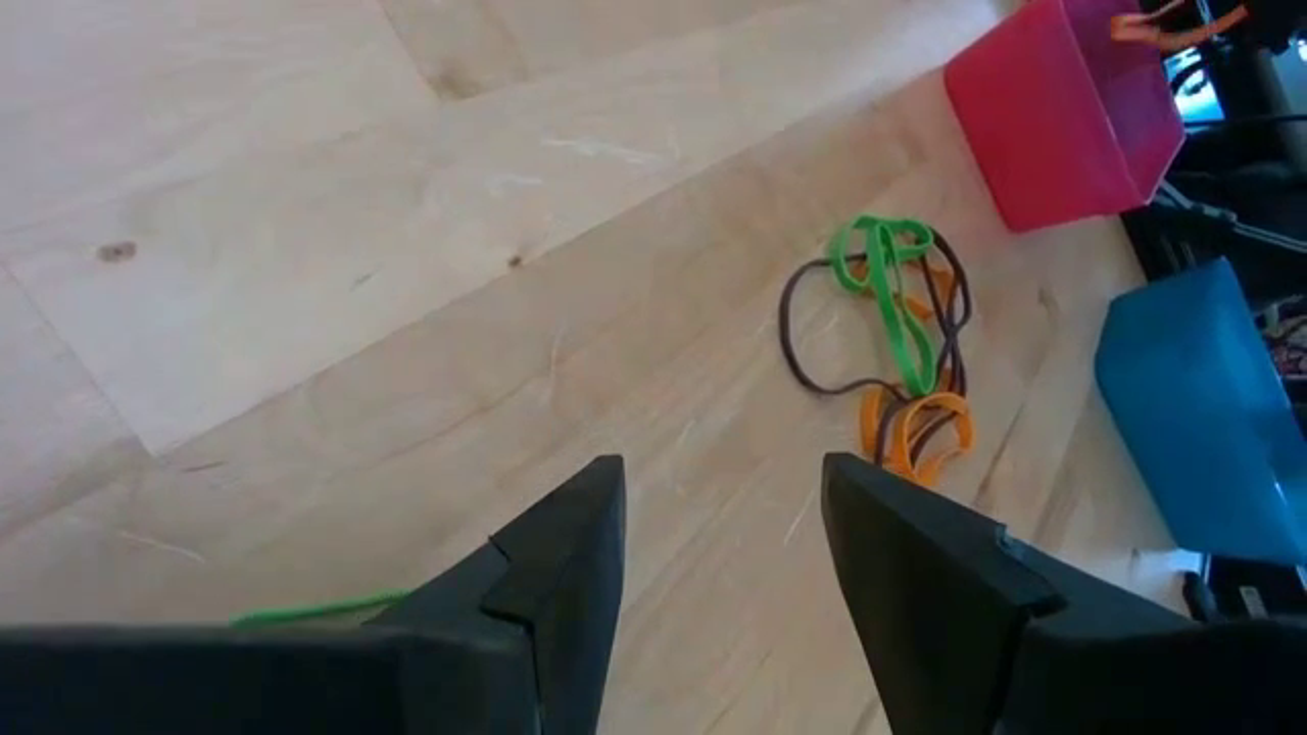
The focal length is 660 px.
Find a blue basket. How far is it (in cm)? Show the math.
Position in the image: (1191, 386)
Edges: (1149, 286), (1265, 561)
Apparent span = √((1265 − 1149)² + (561 − 286)²) = 298 px
Physical span ≈ 19.3 cm
Depth = focal length × physical span / apparent span = 660 × 19.3 / 298 = 42.7 cm
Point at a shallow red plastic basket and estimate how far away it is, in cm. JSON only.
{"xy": [1058, 92], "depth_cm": 34.3}
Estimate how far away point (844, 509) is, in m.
0.094
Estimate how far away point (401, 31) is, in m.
0.172
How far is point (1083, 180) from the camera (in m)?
0.355
